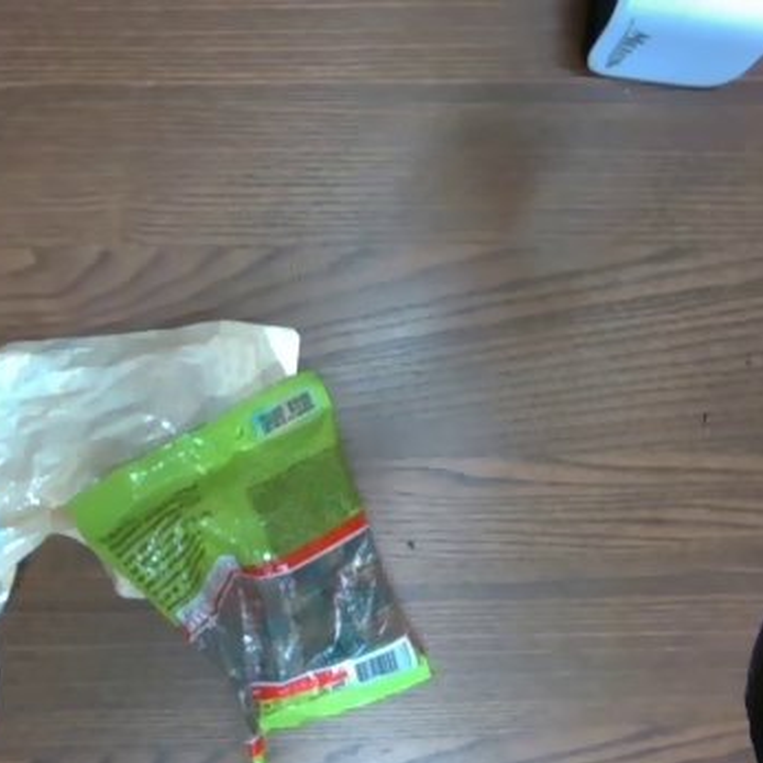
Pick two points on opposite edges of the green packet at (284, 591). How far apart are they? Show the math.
Real size ≈ 18.1 cm
Edge pixels: (186, 434), (356, 704)
Apparent size = √((356 − 186)² + (704 − 434)²) = 319 px
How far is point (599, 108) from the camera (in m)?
0.409
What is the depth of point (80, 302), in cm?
39.4
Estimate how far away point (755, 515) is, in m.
0.423
